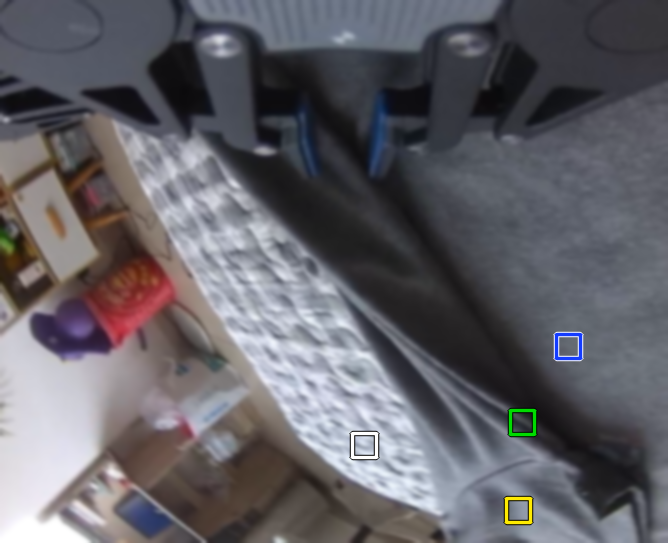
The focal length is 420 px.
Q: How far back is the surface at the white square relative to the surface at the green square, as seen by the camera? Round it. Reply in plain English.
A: It's 6 inches deeper.
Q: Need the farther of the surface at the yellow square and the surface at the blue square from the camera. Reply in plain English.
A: It's the surface at the yellow square.
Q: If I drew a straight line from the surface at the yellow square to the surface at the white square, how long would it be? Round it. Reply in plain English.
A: Estimated: 5 inches.
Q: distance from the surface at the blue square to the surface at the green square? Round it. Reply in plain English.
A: approx 2 inches
